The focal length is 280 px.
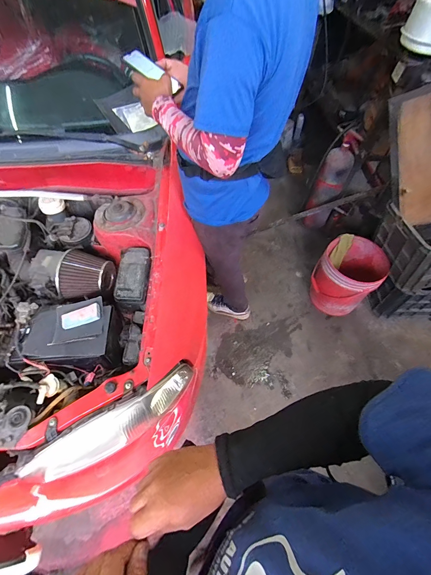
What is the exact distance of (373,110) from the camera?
1.573m

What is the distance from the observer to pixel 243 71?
0.478 metres

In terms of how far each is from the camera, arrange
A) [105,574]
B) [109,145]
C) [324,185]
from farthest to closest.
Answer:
[324,185], [109,145], [105,574]

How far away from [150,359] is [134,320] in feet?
0.481

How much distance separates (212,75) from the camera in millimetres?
494

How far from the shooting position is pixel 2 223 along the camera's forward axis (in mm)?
893

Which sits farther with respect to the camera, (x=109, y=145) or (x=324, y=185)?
(x=324, y=185)

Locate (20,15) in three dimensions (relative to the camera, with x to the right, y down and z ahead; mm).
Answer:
(-1145, -1600, 1628)

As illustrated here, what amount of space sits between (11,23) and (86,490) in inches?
96.22

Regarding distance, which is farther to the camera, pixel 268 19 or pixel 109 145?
pixel 109 145

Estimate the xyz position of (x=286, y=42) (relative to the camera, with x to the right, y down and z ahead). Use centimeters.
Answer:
(12.6, -43.4, 49.2)

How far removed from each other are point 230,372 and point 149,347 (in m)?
0.726

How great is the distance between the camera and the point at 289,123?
7.519ft

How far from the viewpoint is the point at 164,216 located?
0.944 m

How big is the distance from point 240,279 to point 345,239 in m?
0.681

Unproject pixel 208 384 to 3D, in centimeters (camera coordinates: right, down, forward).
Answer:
(-3.3, 47.5, 136.1)

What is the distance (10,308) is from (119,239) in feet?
1.460

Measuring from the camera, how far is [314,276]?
1563 mm

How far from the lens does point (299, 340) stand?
5.070 feet

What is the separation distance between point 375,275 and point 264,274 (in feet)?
2.070

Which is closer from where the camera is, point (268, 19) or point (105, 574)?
point (105, 574)

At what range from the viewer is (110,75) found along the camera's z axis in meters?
1.106

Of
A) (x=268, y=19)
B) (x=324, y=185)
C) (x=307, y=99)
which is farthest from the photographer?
(x=307, y=99)
